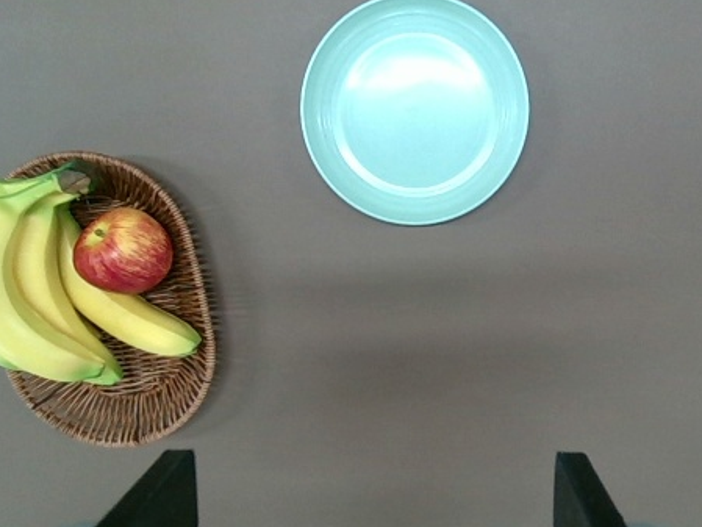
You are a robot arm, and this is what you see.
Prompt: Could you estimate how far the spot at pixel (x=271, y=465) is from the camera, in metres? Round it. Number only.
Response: 0.62

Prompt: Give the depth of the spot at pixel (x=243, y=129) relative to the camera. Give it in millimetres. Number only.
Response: 561

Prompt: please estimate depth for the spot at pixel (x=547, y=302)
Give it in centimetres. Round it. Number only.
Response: 55

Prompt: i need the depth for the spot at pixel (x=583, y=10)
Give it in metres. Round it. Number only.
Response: 0.50

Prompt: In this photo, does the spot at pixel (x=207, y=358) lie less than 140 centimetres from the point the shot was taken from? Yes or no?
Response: yes

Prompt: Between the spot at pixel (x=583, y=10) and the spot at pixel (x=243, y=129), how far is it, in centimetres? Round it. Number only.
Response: 32

